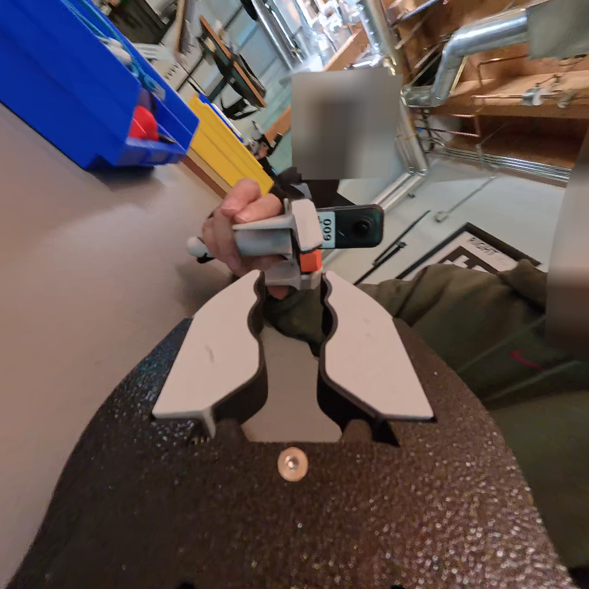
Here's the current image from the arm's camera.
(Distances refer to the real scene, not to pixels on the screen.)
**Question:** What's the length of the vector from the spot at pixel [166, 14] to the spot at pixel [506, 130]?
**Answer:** around 430.2cm

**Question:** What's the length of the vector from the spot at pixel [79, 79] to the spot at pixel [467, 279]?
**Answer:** around 52.5cm

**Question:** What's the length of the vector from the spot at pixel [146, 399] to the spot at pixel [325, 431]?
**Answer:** around 25.7cm

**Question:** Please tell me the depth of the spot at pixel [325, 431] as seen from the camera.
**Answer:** around 27.7cm

